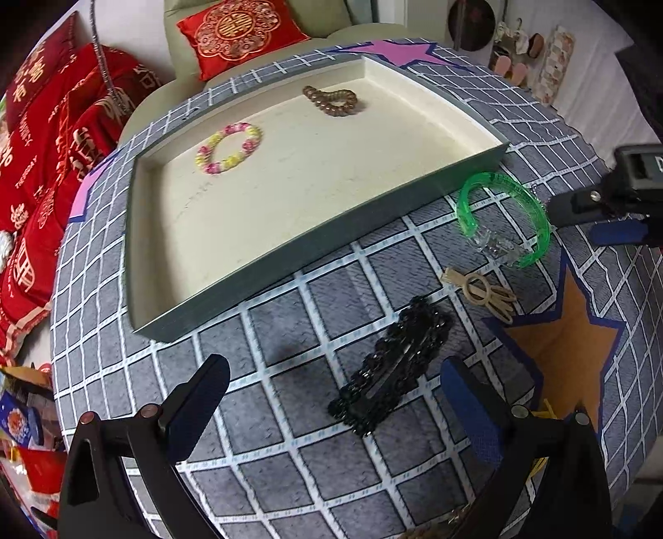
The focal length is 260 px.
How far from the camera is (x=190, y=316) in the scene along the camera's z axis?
131 mm

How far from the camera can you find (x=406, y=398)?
0.398 ft

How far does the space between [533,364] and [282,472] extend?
0.529 ft

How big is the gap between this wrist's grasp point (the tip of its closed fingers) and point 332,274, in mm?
45

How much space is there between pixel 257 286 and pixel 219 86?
38.3 centimetres

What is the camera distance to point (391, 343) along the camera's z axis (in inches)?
5.08

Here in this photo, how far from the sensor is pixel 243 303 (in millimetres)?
150

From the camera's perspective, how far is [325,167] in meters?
0.180

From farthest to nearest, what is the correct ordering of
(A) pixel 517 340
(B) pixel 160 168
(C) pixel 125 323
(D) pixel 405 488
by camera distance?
(B) pixel 160 168 → (C) pixel 125 323 → (A) pixel 517 340 → (D) pixel 405 488

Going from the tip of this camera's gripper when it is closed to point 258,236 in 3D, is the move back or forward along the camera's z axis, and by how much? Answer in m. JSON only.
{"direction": "forward", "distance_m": 0.033}

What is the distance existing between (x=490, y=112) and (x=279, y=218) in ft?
0.875

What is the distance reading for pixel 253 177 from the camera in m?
0.184

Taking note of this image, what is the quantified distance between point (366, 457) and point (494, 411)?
0.078m

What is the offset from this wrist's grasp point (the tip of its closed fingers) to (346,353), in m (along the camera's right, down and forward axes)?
(0.006, 0.002, 0.003)

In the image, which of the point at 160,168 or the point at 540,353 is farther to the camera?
the point at 160,168

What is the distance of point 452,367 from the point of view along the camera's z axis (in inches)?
3.67

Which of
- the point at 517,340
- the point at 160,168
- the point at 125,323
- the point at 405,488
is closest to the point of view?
the point at 405,488

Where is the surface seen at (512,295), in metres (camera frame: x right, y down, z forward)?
(0.113, 0.007, 0.133)

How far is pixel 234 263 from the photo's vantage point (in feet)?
0.518

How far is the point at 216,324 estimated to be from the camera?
14.7cm

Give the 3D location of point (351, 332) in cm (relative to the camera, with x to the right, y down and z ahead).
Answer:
(0.9, 2.7, 13.7)

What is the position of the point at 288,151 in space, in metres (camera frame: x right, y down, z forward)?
(-0.039, -0.111, 0.192)

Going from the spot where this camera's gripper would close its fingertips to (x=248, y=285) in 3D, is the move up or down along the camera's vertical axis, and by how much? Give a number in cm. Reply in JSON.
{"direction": "up", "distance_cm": 3.3}

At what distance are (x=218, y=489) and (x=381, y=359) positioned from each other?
0.132 metres

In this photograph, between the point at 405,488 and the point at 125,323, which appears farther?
the point at 125,323

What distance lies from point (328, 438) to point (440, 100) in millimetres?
276

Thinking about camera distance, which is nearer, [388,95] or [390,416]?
[390,416]
